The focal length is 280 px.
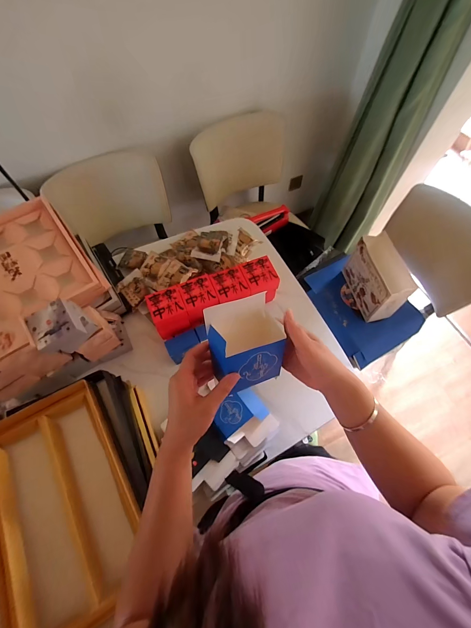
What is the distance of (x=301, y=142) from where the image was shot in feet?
5.080

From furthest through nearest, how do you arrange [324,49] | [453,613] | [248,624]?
[324,49]
[248,624]
[453,613]

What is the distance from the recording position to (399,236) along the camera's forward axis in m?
1.143

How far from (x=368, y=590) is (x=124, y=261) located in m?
0.923

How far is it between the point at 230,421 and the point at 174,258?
0.520 metres

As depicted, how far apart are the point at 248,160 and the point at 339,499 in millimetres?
1346

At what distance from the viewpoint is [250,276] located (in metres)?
0.738

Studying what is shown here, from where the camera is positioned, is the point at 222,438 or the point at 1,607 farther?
the point at 222,438

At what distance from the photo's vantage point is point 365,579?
0.209 metres

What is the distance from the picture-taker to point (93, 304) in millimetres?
758

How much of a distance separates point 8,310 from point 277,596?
2.675ft

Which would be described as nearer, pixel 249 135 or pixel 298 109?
pixel 249 135

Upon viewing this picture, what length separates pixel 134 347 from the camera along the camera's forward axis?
2.720ft

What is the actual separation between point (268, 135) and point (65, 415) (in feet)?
4.252

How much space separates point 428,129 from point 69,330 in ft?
4.749

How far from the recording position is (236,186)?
1.357 metres

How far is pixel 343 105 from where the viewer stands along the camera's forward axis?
1.358 meters

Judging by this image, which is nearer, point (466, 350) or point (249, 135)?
point (249, 135)

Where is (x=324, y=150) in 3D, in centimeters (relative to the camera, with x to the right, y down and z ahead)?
(50.2, -92.7, 156.6)

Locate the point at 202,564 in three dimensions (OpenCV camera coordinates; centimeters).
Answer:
(-2.9, 22.2, 24.5)

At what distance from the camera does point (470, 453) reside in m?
1.291

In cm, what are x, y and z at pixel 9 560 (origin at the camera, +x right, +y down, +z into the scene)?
(-38.5, 42.0, 47.0)

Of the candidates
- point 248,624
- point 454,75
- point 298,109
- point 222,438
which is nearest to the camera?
point 248,624
